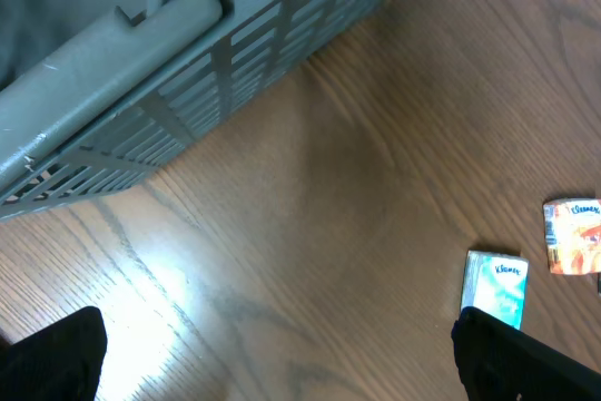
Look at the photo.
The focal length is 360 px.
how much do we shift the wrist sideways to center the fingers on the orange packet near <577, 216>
right by 29.8 centimeters
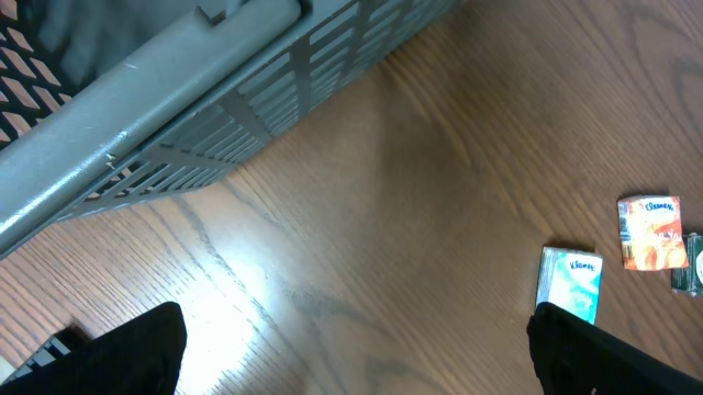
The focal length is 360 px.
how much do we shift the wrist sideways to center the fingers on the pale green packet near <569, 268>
right by 20.9 centimeters
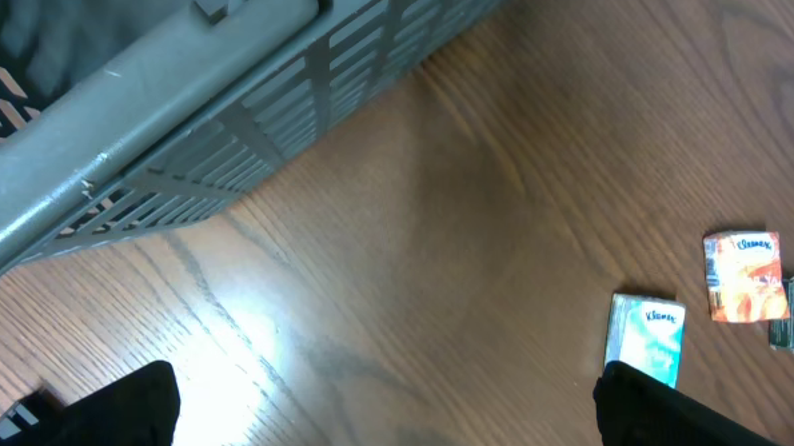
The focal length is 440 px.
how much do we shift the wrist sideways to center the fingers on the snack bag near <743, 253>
right by 29.8 centimeters
